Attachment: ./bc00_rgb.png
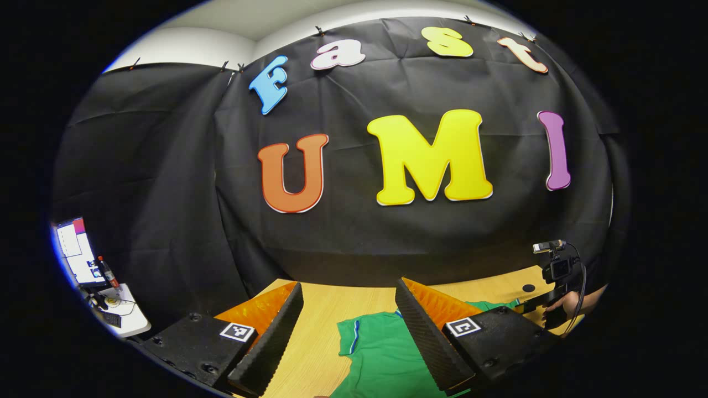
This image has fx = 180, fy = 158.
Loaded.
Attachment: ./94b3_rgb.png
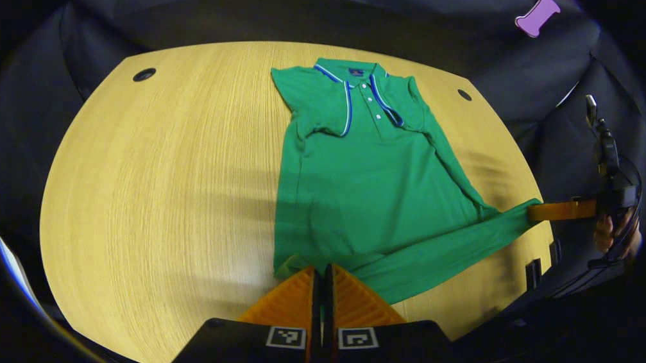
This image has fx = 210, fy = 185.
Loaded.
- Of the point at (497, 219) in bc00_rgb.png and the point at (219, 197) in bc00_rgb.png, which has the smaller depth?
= point at (497, 219) in bc00_rgb.png
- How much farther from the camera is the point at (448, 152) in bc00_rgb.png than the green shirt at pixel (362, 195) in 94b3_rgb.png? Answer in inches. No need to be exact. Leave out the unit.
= 5
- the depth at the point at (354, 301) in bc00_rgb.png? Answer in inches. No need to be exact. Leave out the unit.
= 17
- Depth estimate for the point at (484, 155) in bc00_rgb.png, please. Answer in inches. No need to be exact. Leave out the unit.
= 14
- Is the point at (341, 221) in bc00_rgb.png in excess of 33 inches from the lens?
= No.
